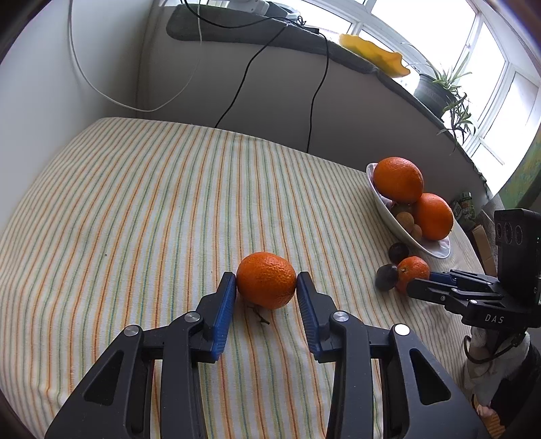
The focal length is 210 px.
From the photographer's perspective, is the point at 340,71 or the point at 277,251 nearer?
the point at 277,251

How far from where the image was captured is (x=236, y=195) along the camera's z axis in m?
0.182

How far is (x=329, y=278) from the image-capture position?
0.157 meters

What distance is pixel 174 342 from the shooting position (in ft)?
0.198

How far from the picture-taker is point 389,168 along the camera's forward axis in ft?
0.705

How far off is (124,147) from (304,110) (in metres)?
0.353

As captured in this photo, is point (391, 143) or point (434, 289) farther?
point (391, 143)

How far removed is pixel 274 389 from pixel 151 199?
0.159 meters

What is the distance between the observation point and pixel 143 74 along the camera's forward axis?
11.01 inches

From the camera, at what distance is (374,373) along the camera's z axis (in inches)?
4.26

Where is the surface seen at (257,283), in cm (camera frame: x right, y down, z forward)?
(-0.5, 3.1, 10.7)

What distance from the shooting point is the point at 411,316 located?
0.154 meters

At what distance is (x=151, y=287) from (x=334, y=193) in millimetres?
213

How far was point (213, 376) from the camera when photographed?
86 millimetres

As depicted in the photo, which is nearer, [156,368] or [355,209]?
[156,368]

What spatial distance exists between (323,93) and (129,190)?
39.8 centimetres

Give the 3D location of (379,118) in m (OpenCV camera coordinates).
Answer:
(0.272, -0.255, 0.400)

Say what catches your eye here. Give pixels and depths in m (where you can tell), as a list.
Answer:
- yellow dish (375,53)
- potted plant (435,90)
- small tangerine (266,280): 0.107 m
